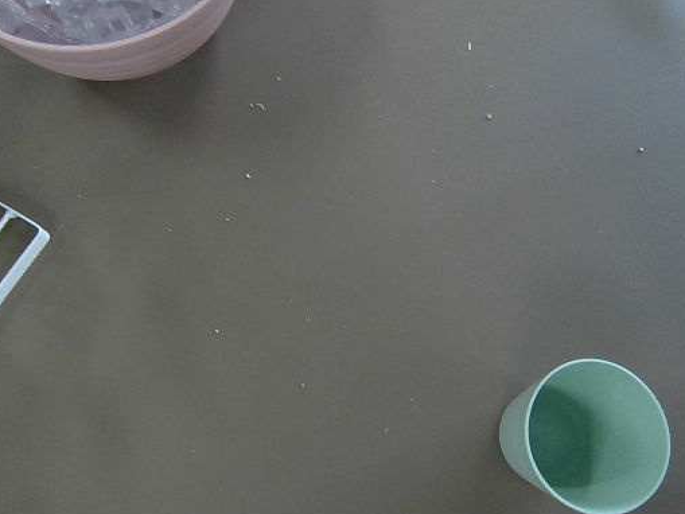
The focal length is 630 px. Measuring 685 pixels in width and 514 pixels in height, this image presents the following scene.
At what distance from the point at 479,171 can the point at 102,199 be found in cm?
26.0

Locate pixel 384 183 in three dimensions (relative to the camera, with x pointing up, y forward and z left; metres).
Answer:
(0.051, 0.435, -0.029)

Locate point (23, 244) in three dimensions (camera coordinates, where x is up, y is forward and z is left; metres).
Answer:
(0.008, 0.408, 0.209)

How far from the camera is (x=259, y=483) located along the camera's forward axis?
1.239ft

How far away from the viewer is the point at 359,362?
0.401 meters

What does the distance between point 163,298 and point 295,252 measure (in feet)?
0.297

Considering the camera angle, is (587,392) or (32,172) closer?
(587,392)

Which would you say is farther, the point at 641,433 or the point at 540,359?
the point at 540,359

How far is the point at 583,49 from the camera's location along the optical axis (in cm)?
47.4

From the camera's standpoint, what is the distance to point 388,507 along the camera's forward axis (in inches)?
14.91

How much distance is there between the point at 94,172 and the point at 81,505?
21.2 centimetres

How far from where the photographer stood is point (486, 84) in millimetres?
461

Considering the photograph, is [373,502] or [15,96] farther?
[15,96]

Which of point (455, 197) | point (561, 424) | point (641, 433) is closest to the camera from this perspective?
point (641, 433)

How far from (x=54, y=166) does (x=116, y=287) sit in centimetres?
9.7

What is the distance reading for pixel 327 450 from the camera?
1.265 ft

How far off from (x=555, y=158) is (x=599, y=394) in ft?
0.559

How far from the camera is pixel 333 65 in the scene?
0.458m

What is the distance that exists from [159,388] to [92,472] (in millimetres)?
62

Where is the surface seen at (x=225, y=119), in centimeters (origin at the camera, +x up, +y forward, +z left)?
(9.7, 44.1, 8.3)

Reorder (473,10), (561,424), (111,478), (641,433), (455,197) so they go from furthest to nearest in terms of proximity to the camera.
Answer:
(473,10)
(455,197)
(561,424)
(111,478)
(641,433)

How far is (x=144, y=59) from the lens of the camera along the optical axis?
39.1cm

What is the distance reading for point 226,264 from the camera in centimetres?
41.3
